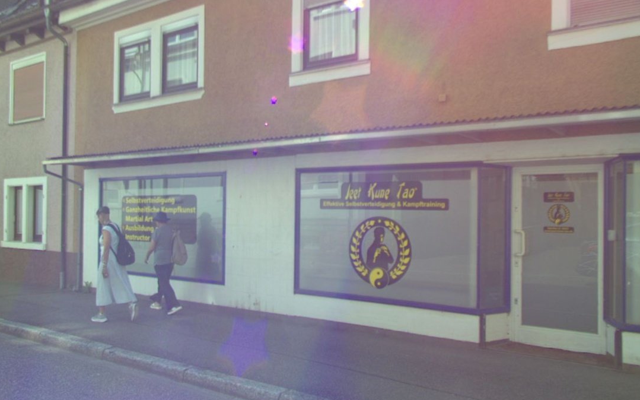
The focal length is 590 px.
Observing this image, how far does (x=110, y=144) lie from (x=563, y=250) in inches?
299

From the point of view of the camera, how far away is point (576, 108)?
585cm

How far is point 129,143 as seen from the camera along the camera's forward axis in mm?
10295

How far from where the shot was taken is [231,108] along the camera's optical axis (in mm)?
8982

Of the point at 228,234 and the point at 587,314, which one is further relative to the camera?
the point at 228,234

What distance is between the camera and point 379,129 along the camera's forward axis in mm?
7708

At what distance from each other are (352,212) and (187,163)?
120 inches

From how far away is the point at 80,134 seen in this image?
36.3ft

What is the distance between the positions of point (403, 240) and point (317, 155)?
63.3 inches

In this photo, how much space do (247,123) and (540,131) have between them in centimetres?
404

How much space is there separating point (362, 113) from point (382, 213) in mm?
1291

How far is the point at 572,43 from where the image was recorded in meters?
6.61

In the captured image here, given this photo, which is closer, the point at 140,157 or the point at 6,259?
the point at 140,157

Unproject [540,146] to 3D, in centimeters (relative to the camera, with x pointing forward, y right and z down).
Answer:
(678, 231, -55)

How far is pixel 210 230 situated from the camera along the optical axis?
934 cm

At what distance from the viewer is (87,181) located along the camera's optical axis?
10.9m

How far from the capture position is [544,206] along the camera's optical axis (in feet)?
23.9

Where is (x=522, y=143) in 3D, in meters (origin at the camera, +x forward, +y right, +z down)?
(6.86, 2.16, -0.60)

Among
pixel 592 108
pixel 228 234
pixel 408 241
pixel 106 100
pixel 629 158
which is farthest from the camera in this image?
pixel 106 100

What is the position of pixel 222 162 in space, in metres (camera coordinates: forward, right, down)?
(9.06, -1.53, -0.57)

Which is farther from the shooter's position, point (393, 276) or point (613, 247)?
point (393, 276)

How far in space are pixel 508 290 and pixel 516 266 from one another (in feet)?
0.97

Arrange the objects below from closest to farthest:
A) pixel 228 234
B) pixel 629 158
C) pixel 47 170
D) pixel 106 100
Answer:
1. pixel 629 158
2. pixel 228 234
3. pixel 106 100
4. pixel 47 170
